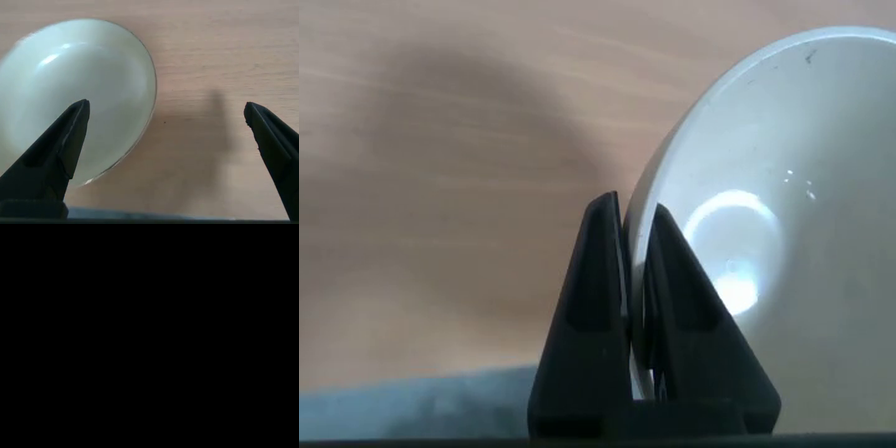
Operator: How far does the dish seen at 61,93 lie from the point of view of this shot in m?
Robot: About 0.185 metres.
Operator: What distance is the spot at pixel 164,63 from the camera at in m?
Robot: About 0.184 metres.
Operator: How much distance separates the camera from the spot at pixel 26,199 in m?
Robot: About 0.063 metres.
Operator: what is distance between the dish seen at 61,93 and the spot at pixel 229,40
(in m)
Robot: About 0.161 metres.
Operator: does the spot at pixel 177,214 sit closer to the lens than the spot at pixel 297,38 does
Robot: Yes.
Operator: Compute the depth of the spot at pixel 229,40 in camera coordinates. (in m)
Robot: About 0.185 metres.
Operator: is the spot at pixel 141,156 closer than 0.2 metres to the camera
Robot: Yes.
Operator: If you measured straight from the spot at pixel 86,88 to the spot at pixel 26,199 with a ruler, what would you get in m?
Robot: About 0.131 metres.
